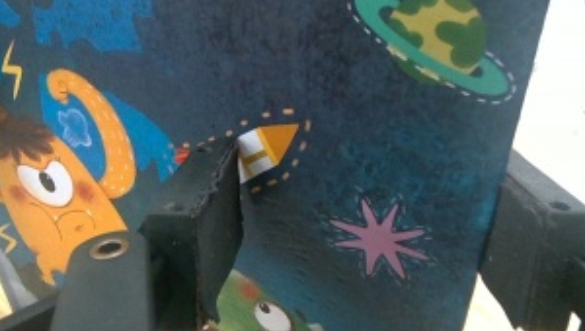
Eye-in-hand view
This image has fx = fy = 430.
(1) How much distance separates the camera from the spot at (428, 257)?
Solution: About 0.087 m.
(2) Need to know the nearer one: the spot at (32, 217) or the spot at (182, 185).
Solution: The spot at (182, 185).
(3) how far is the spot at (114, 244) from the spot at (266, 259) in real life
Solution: About 0.050 m.
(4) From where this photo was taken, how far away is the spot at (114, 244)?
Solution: About 0.068 m.
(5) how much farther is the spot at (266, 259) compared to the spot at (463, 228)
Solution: About 0.030 m.
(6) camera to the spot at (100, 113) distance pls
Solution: About 0.125 m.
